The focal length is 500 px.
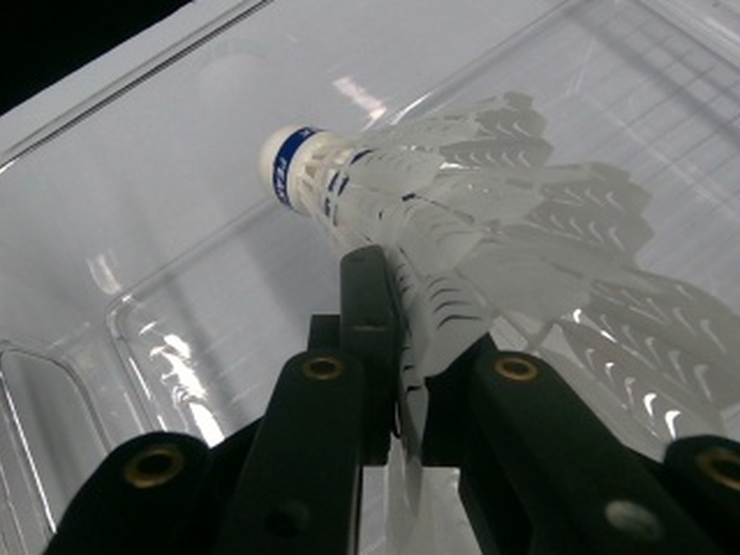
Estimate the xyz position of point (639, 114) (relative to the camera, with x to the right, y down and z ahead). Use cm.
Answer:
(9.9, -6.0, 18.8)

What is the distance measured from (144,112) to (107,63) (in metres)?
0.045

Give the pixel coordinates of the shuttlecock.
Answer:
(463, 218)

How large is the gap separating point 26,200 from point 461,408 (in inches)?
8.83

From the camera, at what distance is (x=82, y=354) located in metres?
0.186

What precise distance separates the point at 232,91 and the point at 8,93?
12.9cm

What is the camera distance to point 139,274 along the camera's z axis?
195mm

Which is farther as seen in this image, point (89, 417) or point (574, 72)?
point (574, 72)

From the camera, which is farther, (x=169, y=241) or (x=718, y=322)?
(x=169, y=241)

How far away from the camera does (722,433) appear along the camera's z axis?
145 mm

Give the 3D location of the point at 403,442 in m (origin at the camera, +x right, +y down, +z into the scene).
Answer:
(0.006, 0.028, 0.085)

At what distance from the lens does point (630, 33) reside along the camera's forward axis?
7.93 inches

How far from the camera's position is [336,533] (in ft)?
0.152

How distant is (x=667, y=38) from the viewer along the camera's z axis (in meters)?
0.199

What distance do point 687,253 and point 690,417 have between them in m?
0.055

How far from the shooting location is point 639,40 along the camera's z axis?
20.0cm

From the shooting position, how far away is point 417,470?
0.279 feet
